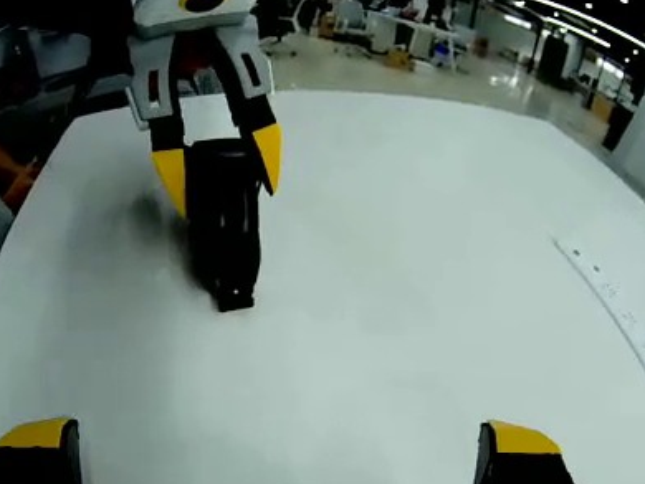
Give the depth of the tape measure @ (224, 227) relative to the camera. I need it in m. Maybe 0.208 m.
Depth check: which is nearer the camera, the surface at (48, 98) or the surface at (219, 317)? It looks like the surface at (219, 317) is nearer.
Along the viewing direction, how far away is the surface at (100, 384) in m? Estimated at 0.158 m.
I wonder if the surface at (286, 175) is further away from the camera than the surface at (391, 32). nope
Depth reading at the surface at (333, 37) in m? The surface at (333, 37) sits about 4.294 m away.
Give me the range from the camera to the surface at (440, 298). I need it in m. Its depth is about 0.244 m.
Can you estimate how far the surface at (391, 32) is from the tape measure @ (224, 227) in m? 4.649 m or so.
